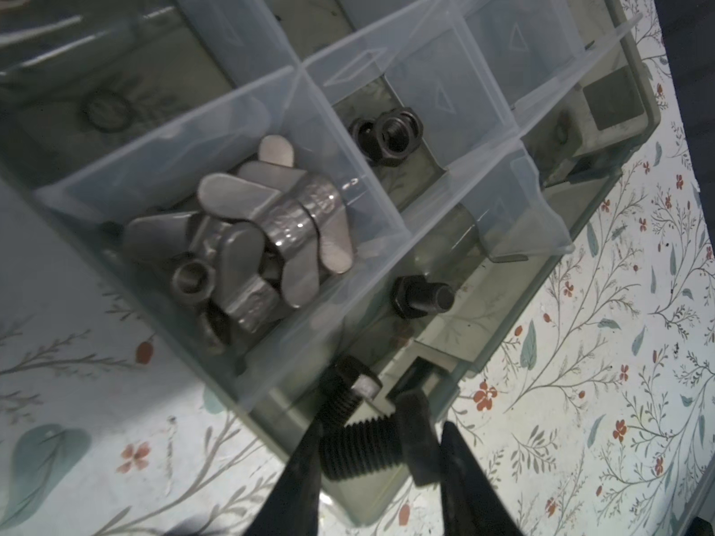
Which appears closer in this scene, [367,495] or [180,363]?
[367,495]

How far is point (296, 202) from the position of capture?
115mm

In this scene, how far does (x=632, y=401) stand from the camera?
0.253 metres

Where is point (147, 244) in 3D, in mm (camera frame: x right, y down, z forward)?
(-68, -7, 104)

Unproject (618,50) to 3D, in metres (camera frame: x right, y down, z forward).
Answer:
(0.177, -0.138, 0.190)

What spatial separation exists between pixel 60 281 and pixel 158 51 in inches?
3.66

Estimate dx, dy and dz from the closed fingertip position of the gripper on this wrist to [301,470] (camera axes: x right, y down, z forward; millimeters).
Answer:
(-20, -5, -19)

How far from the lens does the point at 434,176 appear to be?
0.180 m

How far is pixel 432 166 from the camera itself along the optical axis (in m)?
0.180

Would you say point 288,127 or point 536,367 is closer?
point 288,127

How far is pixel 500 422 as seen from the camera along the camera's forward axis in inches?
7.66

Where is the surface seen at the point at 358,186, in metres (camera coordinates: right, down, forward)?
(0.001, -0.028, 0.110)

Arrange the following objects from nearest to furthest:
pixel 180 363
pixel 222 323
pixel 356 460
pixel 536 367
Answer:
pixel 356 460, pixel 222 323, pixel 180 363, pixel 536 367

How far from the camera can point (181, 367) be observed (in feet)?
0.431

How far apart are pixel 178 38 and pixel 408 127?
10.5 cm

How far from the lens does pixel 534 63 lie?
0.556 ft

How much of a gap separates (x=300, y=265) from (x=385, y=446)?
67 millimetres

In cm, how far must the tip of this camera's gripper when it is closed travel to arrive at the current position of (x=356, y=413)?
6.6

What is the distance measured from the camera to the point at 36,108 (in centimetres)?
11.7

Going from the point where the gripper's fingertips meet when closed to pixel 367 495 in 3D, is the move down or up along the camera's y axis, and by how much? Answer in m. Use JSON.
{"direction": "down", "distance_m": 0.027}

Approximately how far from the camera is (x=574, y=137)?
23.1cm

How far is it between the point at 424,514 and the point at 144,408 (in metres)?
0.154

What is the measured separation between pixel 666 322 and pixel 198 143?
1.363 ft

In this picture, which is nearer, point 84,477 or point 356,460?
point 356,460

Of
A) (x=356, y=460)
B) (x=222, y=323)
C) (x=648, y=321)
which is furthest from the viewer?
(x=648, y=321)

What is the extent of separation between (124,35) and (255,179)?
79 millimetres

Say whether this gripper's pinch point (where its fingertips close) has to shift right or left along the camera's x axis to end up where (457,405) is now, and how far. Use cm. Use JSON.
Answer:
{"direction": "right", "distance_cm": 5.6}
